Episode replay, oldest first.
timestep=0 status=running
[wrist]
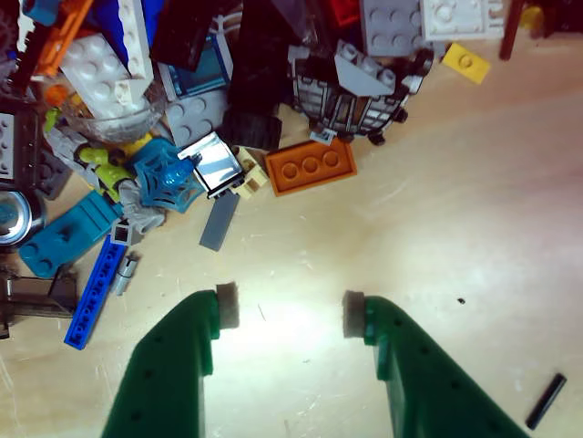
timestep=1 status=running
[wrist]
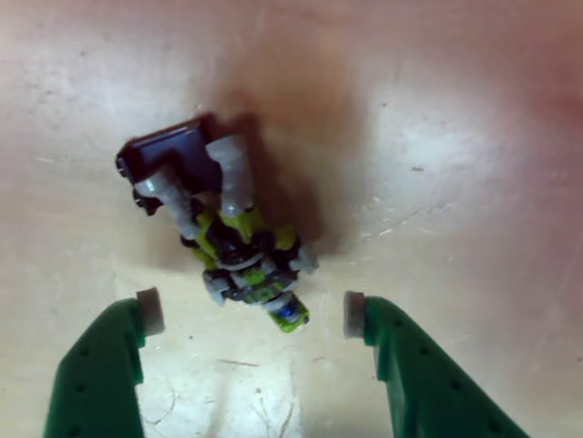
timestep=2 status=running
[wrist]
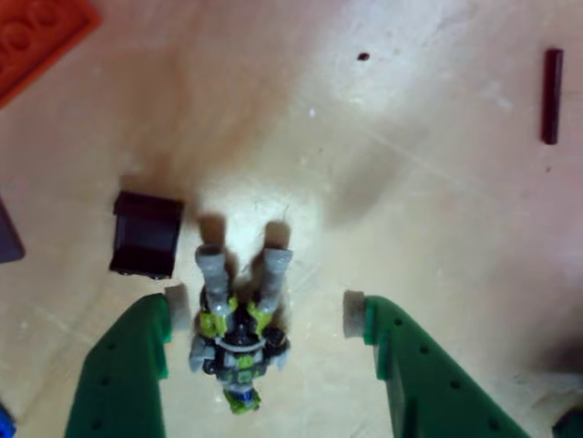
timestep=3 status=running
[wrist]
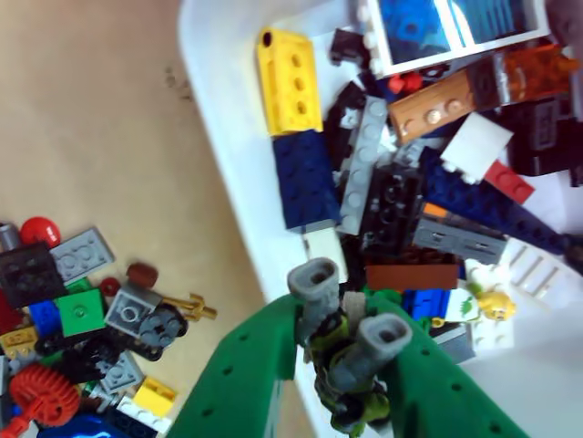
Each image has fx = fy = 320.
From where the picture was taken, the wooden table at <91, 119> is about 18.6 centimetres away.
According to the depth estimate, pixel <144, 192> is 19.5 centimetres from the camera.
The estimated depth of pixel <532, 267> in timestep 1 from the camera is 12.8 centimetres.
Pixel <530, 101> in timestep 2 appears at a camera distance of 11.3 centimetres.
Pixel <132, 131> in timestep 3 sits 18.7 centimetres from the camera.
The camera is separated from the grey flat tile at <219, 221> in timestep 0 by 16.3 centimetres.
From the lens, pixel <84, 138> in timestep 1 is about 10.1 centimetres away.
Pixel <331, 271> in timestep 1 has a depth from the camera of 12.6 centimetres.
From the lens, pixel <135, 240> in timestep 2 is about 11.4 centimetres away.
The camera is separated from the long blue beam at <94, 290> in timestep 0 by 16.2 centimetres.
